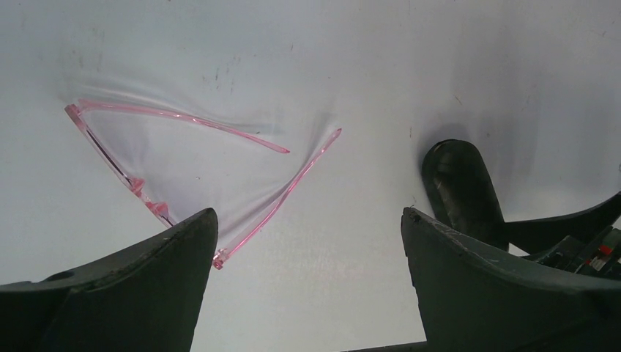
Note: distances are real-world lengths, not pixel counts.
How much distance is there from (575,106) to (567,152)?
0.058 m

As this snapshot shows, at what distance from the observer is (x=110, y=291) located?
0.070 meters

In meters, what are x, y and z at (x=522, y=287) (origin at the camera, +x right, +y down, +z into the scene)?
(0.043, 0.022, 0.063)

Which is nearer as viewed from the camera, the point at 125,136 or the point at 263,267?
the point at 125,136

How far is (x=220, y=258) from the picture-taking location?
26.6cm

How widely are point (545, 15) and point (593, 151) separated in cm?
20.0

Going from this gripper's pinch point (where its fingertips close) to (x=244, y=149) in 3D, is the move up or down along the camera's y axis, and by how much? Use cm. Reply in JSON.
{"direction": "up", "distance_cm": 4.1}

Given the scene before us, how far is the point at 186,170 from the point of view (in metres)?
0.250

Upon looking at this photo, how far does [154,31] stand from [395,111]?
0.215m

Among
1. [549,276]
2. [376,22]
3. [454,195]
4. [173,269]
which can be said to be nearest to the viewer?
[549,276]

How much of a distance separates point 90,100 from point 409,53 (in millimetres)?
271

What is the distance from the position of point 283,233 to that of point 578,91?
40.6cm

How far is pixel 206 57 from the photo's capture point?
0.242 meters

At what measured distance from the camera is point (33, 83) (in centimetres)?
20.9

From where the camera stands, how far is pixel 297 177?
0.928 ft

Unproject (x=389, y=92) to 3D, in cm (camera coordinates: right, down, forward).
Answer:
(7.4, -8.1, 30.1)

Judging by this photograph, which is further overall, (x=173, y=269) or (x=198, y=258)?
(x=198, y=258)

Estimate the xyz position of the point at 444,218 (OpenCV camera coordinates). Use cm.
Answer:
(13.6, 4.2, 32.3)

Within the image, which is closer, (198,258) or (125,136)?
(198,258)

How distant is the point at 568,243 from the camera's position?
0.712 ft

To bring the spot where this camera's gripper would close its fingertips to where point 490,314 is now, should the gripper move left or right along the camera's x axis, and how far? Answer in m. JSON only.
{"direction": "right", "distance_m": 0.044}

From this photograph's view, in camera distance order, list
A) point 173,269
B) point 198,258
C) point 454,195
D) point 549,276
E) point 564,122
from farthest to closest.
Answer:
1. point 564,122
2. point 454,195
3. point 198,258
4. point 173,269
5. point 549,276

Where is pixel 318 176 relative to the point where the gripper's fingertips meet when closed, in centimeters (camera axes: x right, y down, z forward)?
(0.8, -1.8, 14.1)

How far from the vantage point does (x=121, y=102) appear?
22.8 cm

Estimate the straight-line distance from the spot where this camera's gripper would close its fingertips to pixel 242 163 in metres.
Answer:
0.132

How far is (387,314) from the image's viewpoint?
345 mm

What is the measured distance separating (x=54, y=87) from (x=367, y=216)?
272 millimetres
